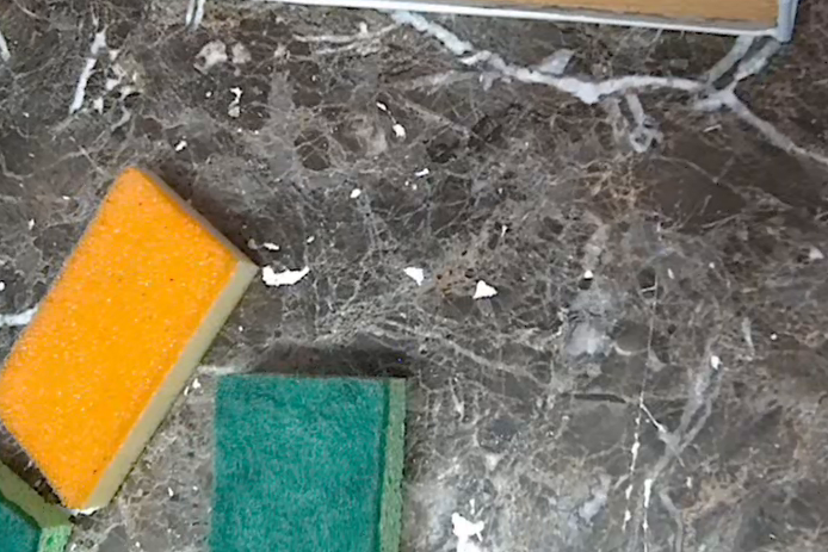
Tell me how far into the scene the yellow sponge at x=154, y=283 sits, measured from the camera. 327 millimeters
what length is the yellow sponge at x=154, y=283 119 millimeters
